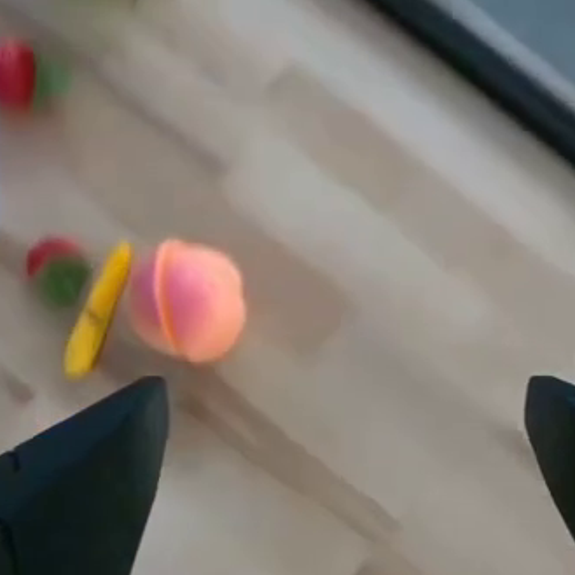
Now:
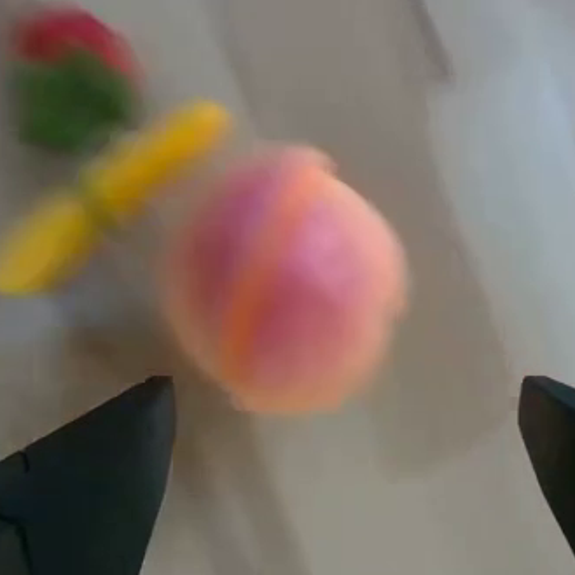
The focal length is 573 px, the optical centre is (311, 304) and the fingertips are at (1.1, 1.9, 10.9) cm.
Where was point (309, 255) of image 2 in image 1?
[184, 282]
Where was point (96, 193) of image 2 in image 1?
[93, 310]
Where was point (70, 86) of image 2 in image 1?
[59, 272]
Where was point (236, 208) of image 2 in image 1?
[148, 280]
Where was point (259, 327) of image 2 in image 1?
[178, 320]
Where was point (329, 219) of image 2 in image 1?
[187, 264]
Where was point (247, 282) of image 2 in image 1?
[164, 305]
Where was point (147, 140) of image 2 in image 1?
[102, 276]
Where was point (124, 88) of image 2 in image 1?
[81, 260]
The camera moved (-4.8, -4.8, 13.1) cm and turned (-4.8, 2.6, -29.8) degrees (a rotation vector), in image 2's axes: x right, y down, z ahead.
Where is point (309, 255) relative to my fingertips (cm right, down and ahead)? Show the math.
Match in image 1: (184, 282)
Lens distortion: small
Without the rotation = (184, 282) rotated by (4.8, -2.6, 29.8) degrees = (197, 167)
Shift in x = 197 - 309 = -112 px
Pixels from centre = 197 - 311 = -114 px
Depth = (focal length * move right - pixels from centre * move ahead) / shift = (573 * (-4.8) - (-114) * 13.1) / (-112) = (-2750.4 - (-1493.4)) / (-112) = -1257 / (-112) = 11.2 cm
Right of the camera = (x - centre x) * depth / focal length = (309 - 311) * 11.2 / 573 = 0.0 cm
Down from the camera = (y - centre y) * depth / focal length = (255 - 304) * 11.2 / 573 = -1.0 cm
From the fingertips = (right, down, depth) - fingertips = (0.0, -1.0, 11.2) - (1.1, 1.9, 10.9) = (-1.1, -2.9, 0.3) cm
Between the fingers? no
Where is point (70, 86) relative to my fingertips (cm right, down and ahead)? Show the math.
Match in image 1: (59, 272)
Lens distortion: small, but the point shifts too little to triangulate reliably
Depth by eye ≈ 12.0 cm
Right of the camera = (x - centre x) * depth / focal length = (70 - 311) * 12.0 / 573 = -5.0 cm
Down from the camera = (y - centre y) * depth / focal length = (86 - 304) * 12.0 / 573 = -4.6 cm
From the fingertips = (right, down, depth) - fingertips = (-5.0, -4.6, 12.0) - (1.1, 1.9, 10.9) = (-6.1, -6.5, 1.1) cm
Between the fingers? no
